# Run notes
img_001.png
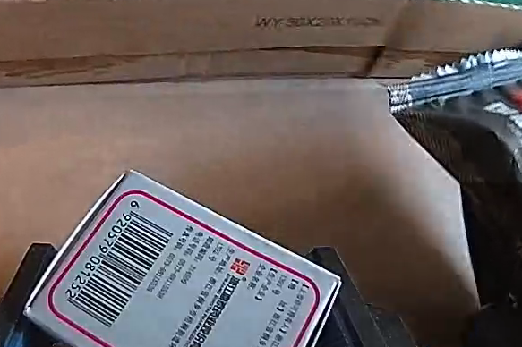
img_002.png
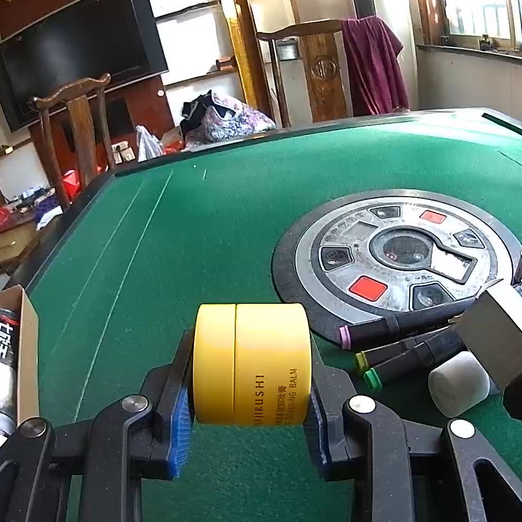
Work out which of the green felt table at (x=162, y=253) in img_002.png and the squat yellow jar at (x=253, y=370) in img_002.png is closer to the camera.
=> the squat yellow jar
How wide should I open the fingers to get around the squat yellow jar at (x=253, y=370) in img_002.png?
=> 1.3in
